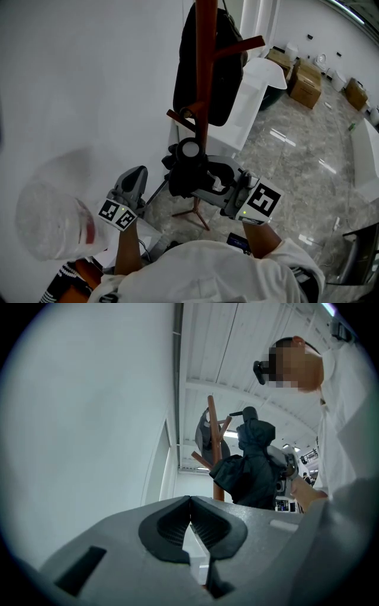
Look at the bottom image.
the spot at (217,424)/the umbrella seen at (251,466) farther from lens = spot at (217,424)
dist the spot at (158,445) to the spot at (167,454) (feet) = 3
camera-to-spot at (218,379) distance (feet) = 4
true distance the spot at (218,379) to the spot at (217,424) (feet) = 5
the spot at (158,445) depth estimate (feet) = 5
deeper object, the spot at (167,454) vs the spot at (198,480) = spot at (198,480)
